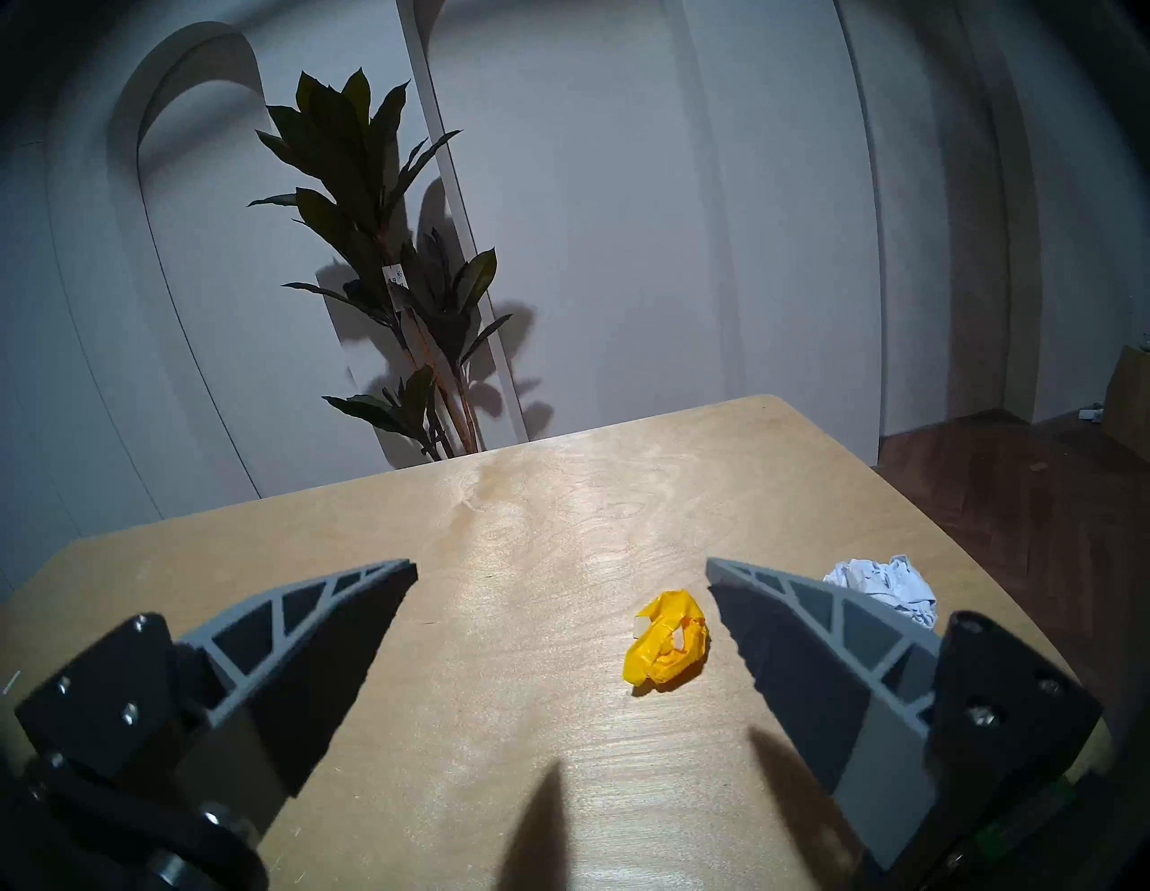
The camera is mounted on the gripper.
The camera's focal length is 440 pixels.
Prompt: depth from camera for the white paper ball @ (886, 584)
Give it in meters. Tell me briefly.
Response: Measured from the camera, the white paper ball @ (886, 584) is 0.186 m away.

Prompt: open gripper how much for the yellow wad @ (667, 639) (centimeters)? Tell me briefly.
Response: Width-wise, the yellow wad @ (667, 639) comes in at 4.5 cm.

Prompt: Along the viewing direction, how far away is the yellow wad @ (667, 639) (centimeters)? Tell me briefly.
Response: From the viewpoint of this photo, the yellow wad @ (667, 639) is 19.0 cm away.

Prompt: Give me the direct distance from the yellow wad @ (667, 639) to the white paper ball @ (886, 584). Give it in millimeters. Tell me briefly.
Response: From the yellow wad @ (667, 639) to the white paper ball @ (886, 584) it is 107 mm.

